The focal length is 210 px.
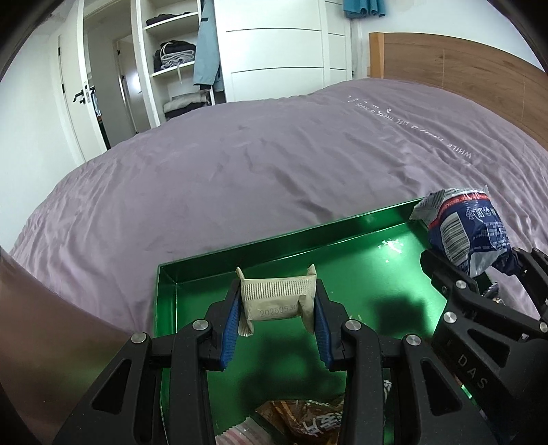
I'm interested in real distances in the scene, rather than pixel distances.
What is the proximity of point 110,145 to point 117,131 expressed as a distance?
242 millimetres

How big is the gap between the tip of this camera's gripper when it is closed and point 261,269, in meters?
0.064

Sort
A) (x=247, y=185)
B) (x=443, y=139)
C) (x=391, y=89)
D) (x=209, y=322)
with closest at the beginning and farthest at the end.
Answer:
(x=209, y=322) < (x=247, y=185) < (x=443, y=139) < (x=391, y=89)

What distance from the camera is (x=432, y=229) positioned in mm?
114

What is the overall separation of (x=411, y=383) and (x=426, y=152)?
0.438 meters

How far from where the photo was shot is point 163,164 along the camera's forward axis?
1.229 feet

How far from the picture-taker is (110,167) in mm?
450

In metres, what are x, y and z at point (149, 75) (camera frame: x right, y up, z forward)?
(-0.729, 0.907, 0.805)

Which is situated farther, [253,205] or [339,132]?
[339,132]

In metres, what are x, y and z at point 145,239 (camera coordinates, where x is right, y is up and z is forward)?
(-0.157, -0.010, 0.222)

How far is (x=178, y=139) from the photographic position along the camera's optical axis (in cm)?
49.3

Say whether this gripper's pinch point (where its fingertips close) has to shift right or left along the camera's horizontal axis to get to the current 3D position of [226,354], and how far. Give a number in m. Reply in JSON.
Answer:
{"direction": "left", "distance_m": 0.018}

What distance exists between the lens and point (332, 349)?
66mm

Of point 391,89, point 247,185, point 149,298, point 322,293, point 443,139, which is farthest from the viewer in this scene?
point 391,89

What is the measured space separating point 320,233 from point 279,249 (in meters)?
0.040

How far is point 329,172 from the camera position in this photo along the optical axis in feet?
0.914

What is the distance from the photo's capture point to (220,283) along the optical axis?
7.34 inches

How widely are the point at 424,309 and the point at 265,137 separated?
0.397 m

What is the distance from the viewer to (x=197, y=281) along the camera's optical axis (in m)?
0.189

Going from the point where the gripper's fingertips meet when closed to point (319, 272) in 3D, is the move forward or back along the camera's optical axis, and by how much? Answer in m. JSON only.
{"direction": "forward", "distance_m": 0.055}

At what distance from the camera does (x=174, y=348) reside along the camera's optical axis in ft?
0.198

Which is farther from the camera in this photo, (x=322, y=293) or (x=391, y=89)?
(x=391, y=89)

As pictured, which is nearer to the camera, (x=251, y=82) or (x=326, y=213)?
(x=326, y=213)

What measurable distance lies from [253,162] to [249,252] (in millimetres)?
185

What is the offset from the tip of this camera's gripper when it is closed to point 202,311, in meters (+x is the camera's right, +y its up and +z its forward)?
(-0.063, -0.037, 0.038)

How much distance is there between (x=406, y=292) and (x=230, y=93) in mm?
1311

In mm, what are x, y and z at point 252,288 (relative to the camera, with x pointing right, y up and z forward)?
(-10, -27, 97)
